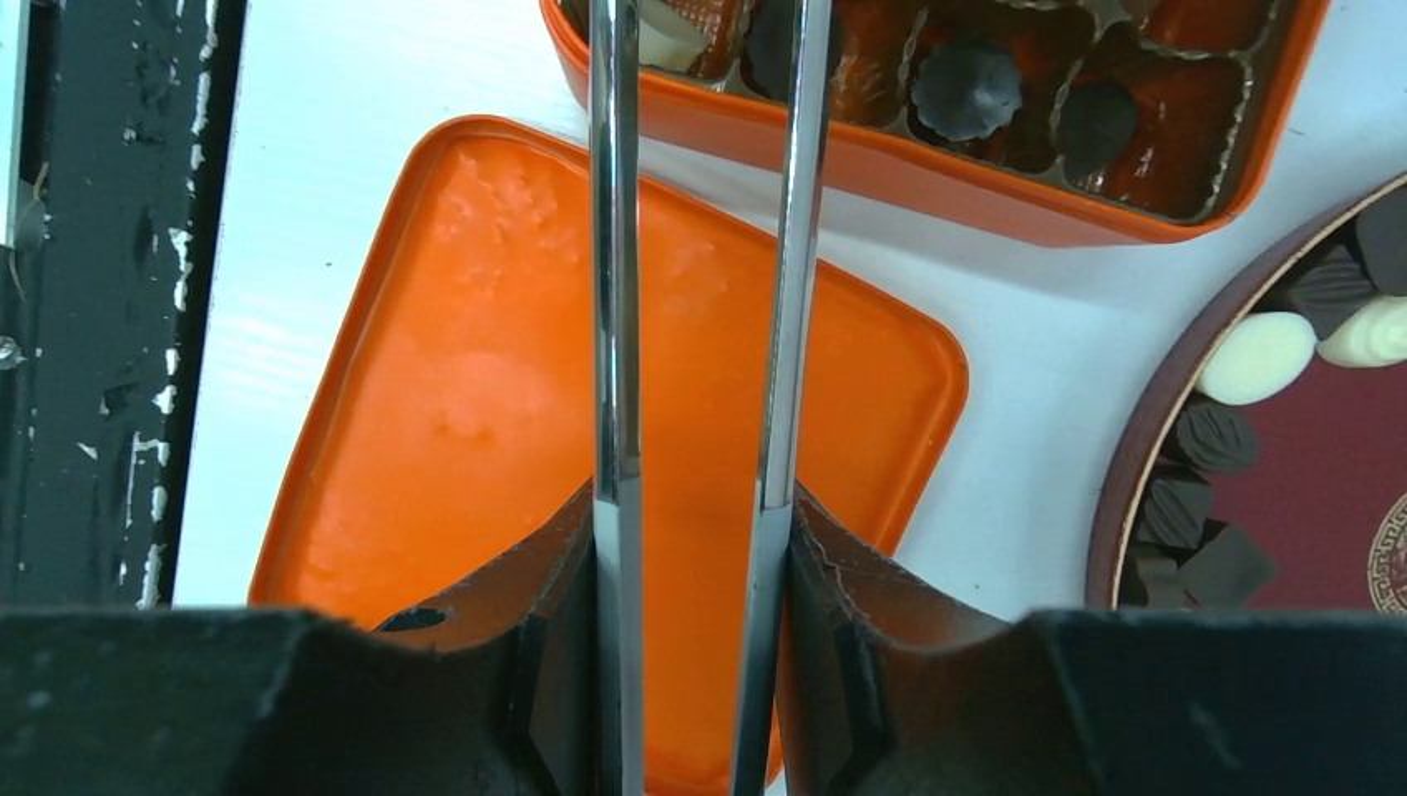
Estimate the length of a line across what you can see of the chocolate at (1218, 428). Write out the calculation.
Real span ≈ 2.2 cm
Endpoints: (1203, 469), (1227, 406)
Span in the image = √((1227 - 1203)² + (469 - 406)²) = 67 px
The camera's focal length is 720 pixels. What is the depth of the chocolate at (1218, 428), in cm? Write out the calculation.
Distance = focal length × real span / span in the image = 720 × 2.2 / 67 = 23.6 cm
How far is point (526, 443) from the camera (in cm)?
22.9
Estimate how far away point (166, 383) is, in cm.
21.9
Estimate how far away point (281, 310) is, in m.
0.218
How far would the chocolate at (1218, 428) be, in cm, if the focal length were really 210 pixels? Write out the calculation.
Distance = focal length × real span / span in the image = 210 × 2.2 / 67 = 6.9 cm
